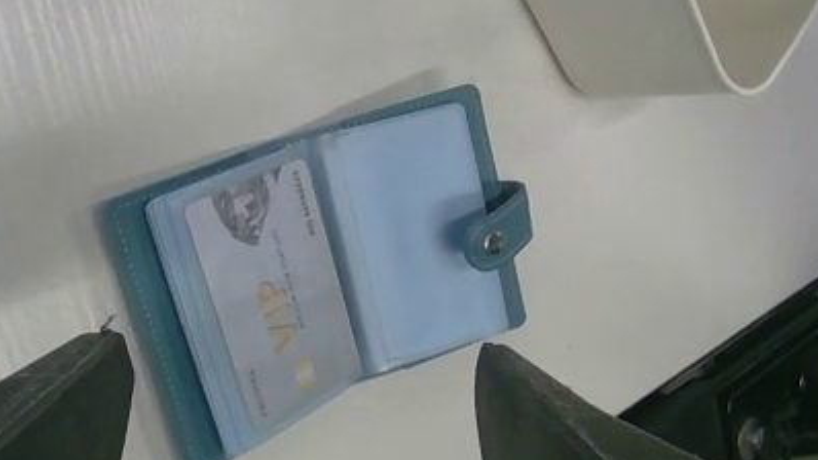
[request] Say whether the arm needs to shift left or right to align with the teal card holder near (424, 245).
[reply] right
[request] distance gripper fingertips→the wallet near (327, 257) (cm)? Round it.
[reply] 15
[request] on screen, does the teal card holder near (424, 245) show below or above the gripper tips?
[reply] above
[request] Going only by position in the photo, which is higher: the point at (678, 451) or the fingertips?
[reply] the fingertips
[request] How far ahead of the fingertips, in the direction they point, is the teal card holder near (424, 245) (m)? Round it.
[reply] 0.12
